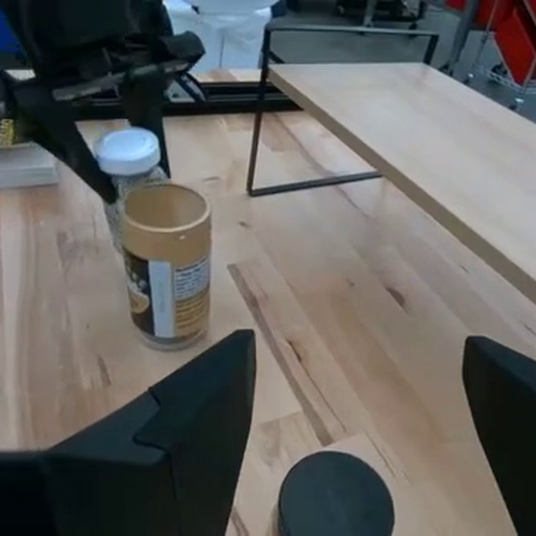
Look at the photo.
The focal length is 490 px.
Sorting the image centre and the tan-lidded jar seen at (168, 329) by x descending, which comes first, the object or the centre? the centre
Which side should I shove the tan-lidded jar from, right or left, so it slides out of the frame across the closer side edge? right
